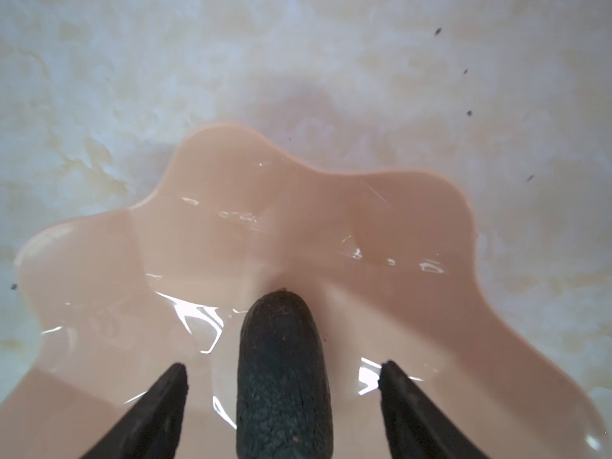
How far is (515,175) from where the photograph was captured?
0.17m

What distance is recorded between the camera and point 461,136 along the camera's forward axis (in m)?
0.17

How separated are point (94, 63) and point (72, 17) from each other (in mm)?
40

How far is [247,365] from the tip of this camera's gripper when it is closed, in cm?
3.8

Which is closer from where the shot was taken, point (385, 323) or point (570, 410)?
point (570, 410)

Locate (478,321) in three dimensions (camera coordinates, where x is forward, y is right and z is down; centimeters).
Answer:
(12.1, 7.4, 3.8)

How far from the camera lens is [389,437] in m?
0.09

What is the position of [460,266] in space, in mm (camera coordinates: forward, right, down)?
(118, 65, 15)

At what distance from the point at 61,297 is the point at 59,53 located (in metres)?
0.18

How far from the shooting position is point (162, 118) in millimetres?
174

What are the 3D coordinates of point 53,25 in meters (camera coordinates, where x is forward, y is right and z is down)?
(0.177, -0.193, -0.146)

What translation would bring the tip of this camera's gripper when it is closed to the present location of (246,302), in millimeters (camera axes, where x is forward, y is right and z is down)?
(66, -27, -7)

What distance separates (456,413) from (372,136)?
0.489ft

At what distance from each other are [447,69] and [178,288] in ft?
0.70

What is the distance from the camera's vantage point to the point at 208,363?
0.16 meters

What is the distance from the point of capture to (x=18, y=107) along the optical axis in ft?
0.57

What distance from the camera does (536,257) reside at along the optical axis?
0.17 meters

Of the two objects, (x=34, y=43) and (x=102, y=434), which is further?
(x=34, y=43)

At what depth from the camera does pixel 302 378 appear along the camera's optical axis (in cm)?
11.9

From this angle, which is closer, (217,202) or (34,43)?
(217,202)

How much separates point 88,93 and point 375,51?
0.21m

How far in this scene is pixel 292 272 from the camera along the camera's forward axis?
0.15m

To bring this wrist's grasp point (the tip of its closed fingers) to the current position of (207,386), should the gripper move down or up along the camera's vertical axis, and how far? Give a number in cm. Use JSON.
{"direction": "down", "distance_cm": 4.4}

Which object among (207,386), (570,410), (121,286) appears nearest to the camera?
(570,410)

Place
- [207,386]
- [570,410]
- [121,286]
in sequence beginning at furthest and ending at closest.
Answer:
[207,386] > [121,286] > [570,410]

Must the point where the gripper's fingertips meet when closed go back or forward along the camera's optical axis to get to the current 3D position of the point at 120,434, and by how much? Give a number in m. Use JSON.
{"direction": "back", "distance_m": 0.035}

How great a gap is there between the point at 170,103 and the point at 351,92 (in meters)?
0.13
